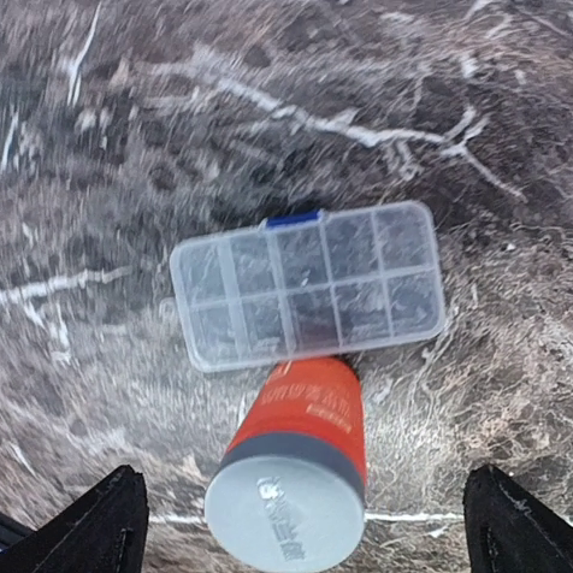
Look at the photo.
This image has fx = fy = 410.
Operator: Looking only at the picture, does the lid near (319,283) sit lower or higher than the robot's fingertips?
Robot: Higher
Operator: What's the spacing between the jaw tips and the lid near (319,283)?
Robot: Approximately 11.3 centimetres
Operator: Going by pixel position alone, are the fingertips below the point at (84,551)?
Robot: No
